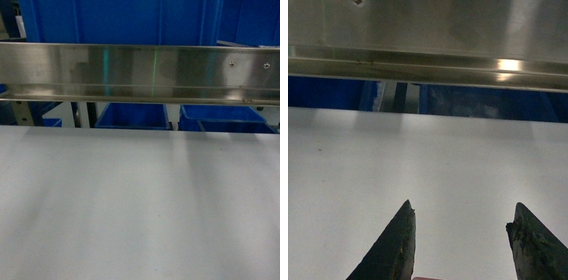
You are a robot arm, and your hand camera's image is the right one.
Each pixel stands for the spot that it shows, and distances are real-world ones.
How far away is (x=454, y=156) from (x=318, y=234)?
0.161m

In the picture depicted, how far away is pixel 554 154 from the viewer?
353mm

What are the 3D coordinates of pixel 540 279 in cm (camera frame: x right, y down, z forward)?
(2.8, 3.5, 7.4)

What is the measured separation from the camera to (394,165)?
1.066 feet

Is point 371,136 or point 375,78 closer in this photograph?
point 375,78

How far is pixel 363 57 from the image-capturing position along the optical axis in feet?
0.899

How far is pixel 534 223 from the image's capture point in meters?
0.084

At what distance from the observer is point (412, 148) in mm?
342

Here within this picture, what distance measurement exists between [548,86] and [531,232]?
24.4 cm

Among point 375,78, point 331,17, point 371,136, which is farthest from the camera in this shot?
point 371,136

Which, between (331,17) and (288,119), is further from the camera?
(288,119)

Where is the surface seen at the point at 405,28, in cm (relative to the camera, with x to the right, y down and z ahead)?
(-1.8, -9.1, 24.4)

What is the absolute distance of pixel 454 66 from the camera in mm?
281

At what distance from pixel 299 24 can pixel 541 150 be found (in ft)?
0.935

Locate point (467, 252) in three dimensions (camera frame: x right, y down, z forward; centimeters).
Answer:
(3.6, 10.3, 26.8)

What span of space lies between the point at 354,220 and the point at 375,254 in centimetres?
22.3

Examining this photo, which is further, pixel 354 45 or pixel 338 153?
pixel 338 153

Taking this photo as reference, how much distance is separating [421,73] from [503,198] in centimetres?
15.3

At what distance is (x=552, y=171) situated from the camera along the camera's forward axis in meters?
0.336

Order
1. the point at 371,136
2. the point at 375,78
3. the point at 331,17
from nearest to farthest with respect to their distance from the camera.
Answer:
the point at 331,17 < the point at 375,78 < the point at 371,136

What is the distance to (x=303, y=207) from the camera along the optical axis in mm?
288

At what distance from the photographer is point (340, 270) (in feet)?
0.829

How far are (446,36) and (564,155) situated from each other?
0.690ft
